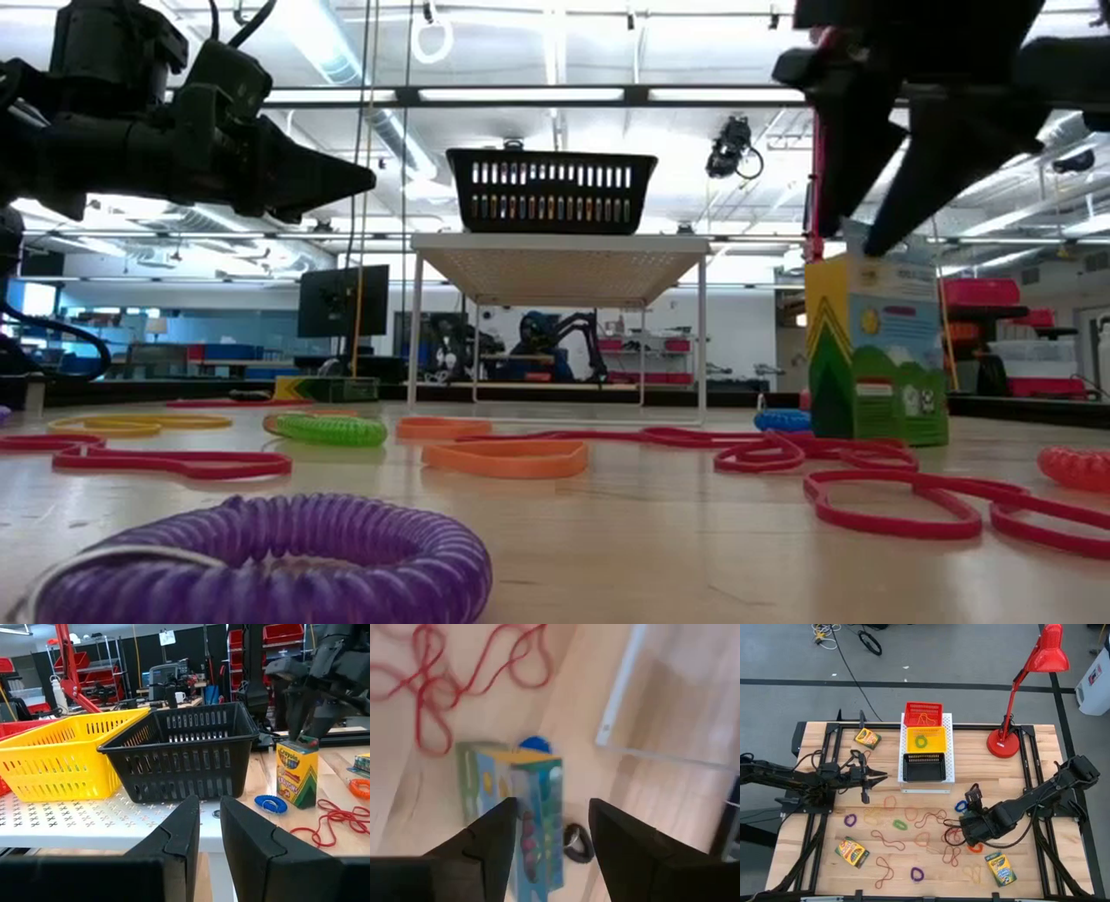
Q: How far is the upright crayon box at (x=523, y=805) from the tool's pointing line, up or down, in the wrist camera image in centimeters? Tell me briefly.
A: That's 0.3 cm up, gripper frame.
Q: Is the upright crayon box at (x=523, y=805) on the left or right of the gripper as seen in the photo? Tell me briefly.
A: Looks like left.
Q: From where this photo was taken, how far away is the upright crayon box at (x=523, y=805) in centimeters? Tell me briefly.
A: The depth is 10.6 cm.
